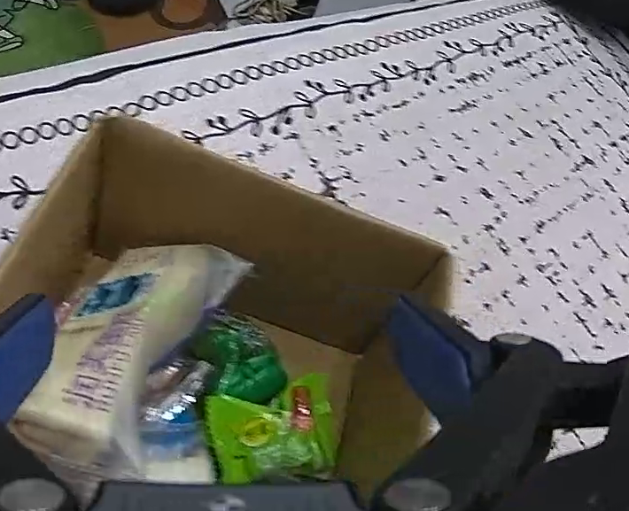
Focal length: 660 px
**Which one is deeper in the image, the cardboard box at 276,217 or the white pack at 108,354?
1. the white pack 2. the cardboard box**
2.

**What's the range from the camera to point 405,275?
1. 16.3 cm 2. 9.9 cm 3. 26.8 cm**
3.

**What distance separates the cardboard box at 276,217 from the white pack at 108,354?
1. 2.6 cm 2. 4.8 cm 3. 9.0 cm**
3.

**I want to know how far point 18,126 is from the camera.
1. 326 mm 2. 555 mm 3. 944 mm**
1.

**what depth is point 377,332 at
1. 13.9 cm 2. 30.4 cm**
2.

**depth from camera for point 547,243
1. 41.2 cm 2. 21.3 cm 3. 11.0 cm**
1.

